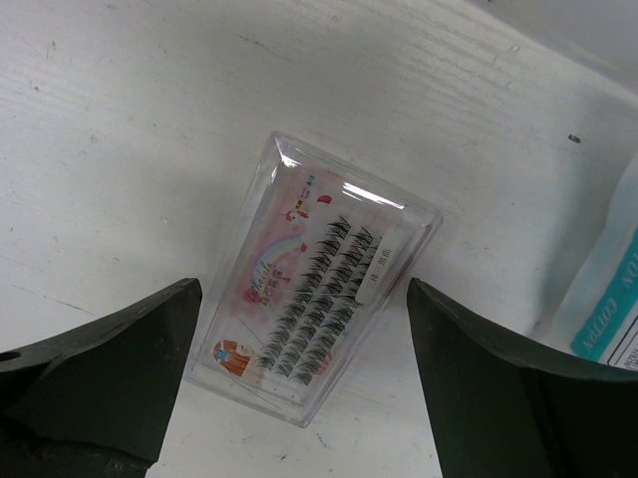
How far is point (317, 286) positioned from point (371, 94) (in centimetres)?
7.4

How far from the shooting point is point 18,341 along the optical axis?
0.19m

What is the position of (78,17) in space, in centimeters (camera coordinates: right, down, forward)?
(-7.7, -7.3, 12.3)

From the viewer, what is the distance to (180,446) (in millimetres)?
210

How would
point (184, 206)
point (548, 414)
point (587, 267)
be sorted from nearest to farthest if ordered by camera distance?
point (548, 414) < point (587, 267) < point (184, 206)

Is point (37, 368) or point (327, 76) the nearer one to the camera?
point (37, 368)

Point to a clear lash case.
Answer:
[317, 317]

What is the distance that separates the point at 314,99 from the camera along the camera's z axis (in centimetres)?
12.7

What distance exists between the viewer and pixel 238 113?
5.16 inches

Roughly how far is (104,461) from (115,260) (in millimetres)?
95

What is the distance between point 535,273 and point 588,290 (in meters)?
0.02

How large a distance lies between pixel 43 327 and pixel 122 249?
66 mm

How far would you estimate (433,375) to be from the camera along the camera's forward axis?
4.64 inches

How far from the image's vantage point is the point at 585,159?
126 millimetres

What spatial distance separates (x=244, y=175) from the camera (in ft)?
0.46

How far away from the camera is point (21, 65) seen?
132mm

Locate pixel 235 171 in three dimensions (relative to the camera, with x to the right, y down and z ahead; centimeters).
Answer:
(-3.0, -2.6, 14.0)

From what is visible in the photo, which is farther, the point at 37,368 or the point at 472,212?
the point at 472,212
